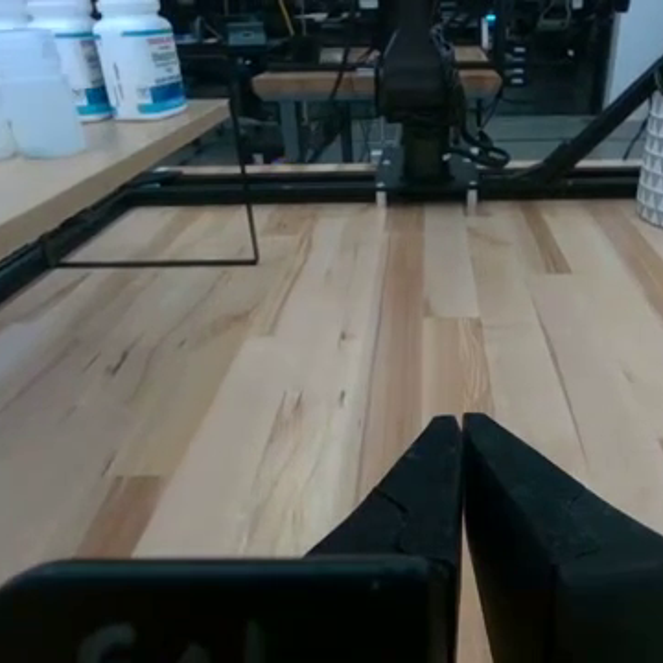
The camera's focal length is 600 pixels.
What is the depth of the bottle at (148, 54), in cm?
39.2
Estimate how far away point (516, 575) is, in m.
0.070
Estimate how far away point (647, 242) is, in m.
0.586
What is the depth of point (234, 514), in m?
0.292
